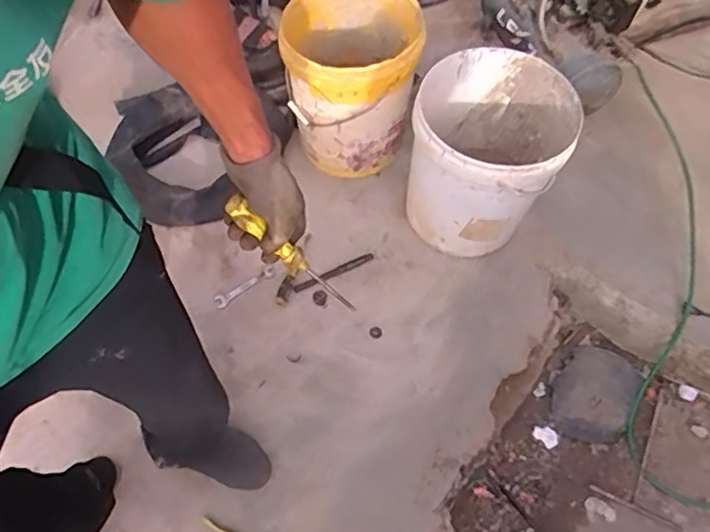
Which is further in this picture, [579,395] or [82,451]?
[579,395]

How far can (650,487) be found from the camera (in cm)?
137.7

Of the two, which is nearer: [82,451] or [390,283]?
[82,451]

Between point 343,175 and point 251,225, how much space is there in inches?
33.65

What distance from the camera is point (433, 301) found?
1370mm

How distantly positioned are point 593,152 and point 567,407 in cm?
60.9

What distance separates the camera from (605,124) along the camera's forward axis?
153.9cm

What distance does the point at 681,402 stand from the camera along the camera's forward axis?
57.52 inches

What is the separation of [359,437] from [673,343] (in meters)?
0.755

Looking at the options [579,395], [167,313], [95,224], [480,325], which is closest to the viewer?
[95,224]

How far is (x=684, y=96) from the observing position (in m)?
1.605

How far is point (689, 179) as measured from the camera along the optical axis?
1528 mm

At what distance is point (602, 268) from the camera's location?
1.501 m

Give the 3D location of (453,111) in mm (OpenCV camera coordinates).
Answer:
(224, -353, 1444)

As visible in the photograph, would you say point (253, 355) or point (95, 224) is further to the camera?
point (253, 355)

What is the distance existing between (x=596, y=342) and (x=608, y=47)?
68.6cm

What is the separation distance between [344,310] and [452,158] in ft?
1.360

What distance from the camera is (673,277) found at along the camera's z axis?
4.859ft

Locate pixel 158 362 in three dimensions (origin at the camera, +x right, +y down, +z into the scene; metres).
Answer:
(-0.223, 0.109, 0.691)

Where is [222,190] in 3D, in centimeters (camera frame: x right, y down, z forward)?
(-31.7, -18.0, 146.7)

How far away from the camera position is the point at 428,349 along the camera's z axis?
132.4 centimetres

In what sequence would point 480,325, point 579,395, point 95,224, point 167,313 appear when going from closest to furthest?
point 95,224 → point 167,313 → point 480,325 → point 579,395

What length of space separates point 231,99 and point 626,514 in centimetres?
124.0
